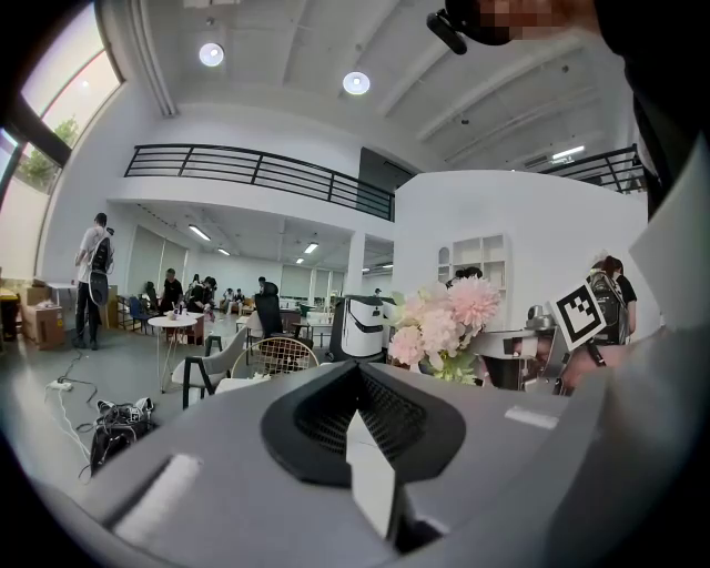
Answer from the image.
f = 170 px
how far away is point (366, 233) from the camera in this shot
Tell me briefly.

11.2 ft from the camera.

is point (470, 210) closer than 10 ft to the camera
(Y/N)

Y

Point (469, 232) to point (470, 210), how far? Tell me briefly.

Approximately 1.2 ft.

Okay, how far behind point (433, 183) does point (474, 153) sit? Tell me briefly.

3.5 ft, approximately.

